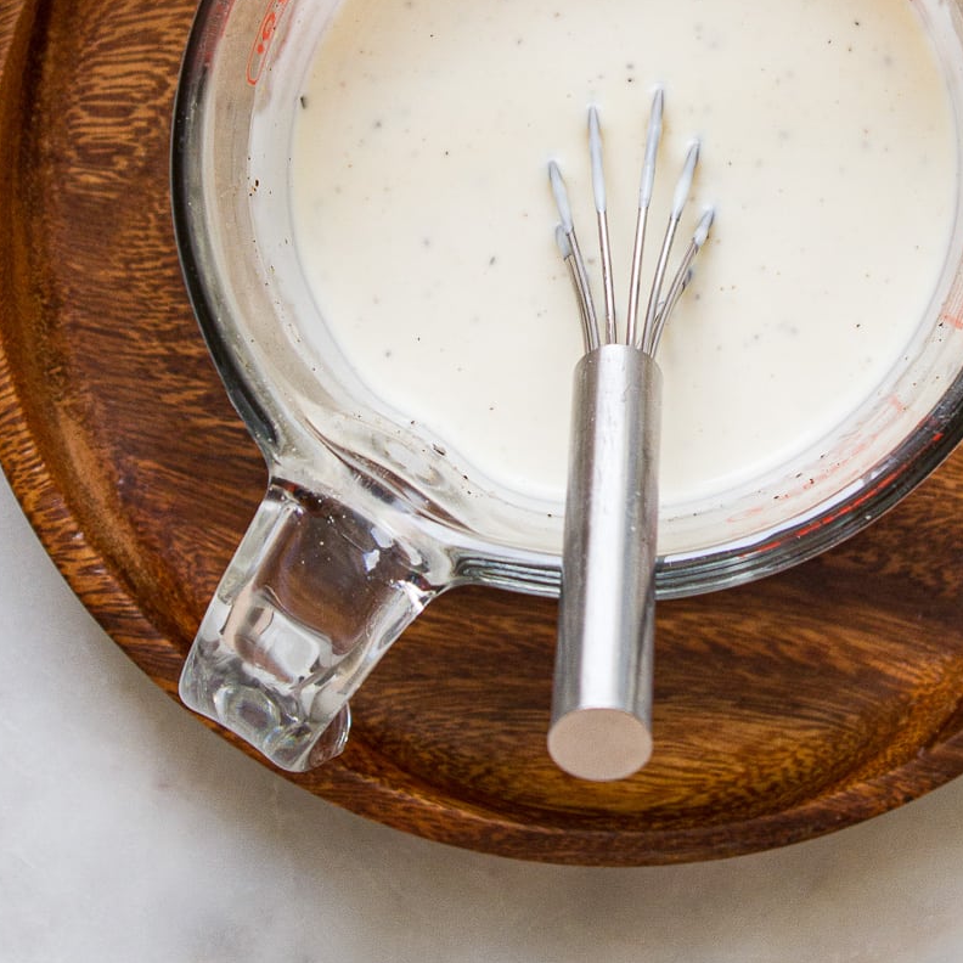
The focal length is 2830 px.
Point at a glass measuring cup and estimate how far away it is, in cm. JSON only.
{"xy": [243, 103], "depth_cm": 47.5}
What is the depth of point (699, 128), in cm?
48.0
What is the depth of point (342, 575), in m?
0.433
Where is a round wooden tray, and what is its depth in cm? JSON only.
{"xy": [772, 647], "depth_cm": 49.4}
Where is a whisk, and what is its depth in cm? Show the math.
Position in the image: (613, 472)
Edge pixels: (593, 781), (658, 91)
Size in pixels = sqrt((658 - 593)^2 + (781 - 91)^2) = 693 px
Physical size ≈ 10.2 cm
Distance = focal length * physical size / size in pixels = 2830 * 10.2 / 693 = 41.7 cm
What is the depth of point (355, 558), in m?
0.435
